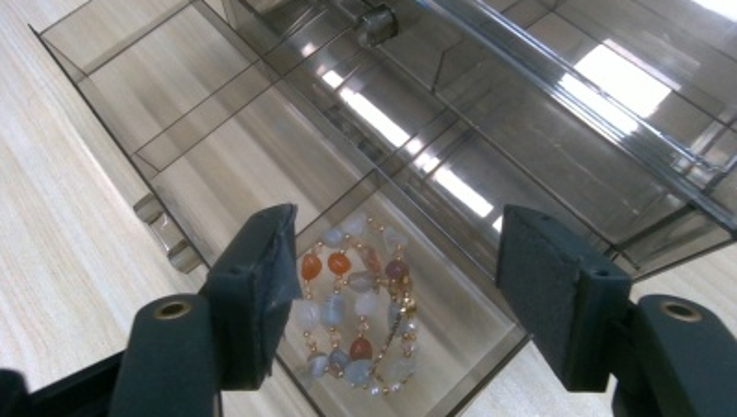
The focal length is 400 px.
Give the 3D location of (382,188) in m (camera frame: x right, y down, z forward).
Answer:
(0.007, -0.010, 0.201)

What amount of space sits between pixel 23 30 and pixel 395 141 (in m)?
0.238

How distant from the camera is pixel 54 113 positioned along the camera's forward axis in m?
0.214

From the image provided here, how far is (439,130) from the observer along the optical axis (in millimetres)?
215

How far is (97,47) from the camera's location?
187 millimetres

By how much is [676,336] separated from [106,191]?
22.4 centimetres

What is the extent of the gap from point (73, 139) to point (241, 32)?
0.362 feet

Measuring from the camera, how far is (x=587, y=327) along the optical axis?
0.070m

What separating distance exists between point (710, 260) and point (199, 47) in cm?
29.1

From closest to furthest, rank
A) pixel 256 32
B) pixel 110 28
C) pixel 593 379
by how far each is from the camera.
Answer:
pixel 593 379
pixel 110 28
pixel 256 32

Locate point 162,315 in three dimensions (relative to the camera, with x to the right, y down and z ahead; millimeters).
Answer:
(-33, 17, 63)

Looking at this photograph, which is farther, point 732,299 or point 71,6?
point 71,6

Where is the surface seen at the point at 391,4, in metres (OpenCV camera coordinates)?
(0.007, -0.061, 0.121)

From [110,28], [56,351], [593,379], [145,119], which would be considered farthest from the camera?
[145,119]

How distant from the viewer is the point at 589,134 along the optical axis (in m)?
0.094

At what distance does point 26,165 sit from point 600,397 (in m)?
0.289

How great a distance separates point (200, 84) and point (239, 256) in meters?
0.186

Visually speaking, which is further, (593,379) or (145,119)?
(145,119)

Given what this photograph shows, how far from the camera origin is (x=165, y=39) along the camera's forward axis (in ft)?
0.783

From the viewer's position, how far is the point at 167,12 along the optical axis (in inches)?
7.98

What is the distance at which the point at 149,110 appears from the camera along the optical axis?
0.711ft

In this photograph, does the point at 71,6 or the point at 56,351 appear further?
the point at 71,6

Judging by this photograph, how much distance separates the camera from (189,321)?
62 mm
